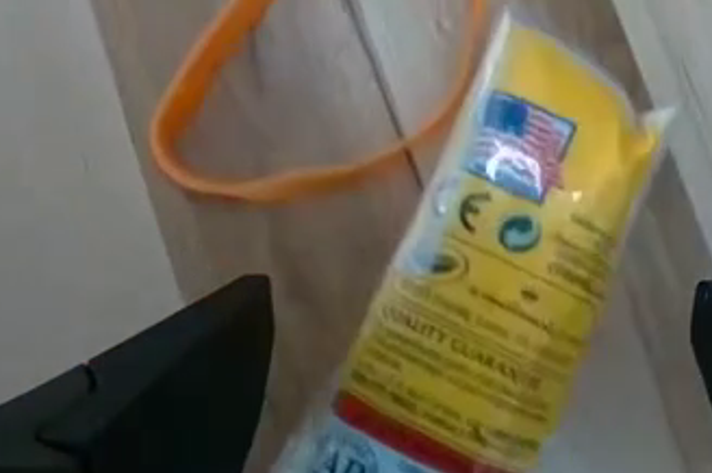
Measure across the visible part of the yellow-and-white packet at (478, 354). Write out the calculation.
True size ~ 3.1 cm
Endpoints: (371, 301), (566, 399)
Size in pixels = sqrt((566 - 371)**2 + (399 - 301)**2) = 218 px
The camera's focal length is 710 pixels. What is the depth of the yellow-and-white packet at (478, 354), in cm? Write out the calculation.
Depth = focal length * true size / size in pixels = 710 * 3.1 / 218 = 10.1 cm
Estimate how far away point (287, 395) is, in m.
0.12
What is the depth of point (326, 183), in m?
0.12
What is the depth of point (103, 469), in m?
0.06
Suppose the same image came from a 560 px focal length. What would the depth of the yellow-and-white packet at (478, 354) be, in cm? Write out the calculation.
Depth = focal length * true size / size in pixels = 560 * 3.1 / 218 = 8.0 cm
